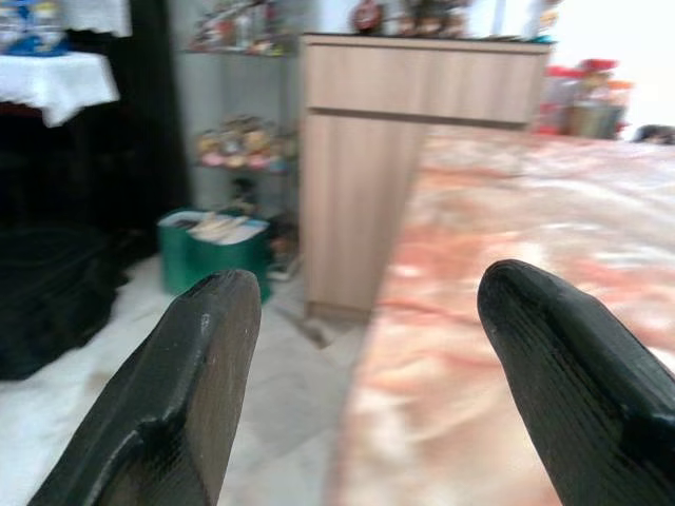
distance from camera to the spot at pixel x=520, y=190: 545 mm.
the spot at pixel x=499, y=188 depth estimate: 544 mm.
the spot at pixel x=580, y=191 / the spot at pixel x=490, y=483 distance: 493 mm.
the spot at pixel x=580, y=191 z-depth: 557 mm.
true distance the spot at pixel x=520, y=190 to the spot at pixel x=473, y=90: 571 mm.
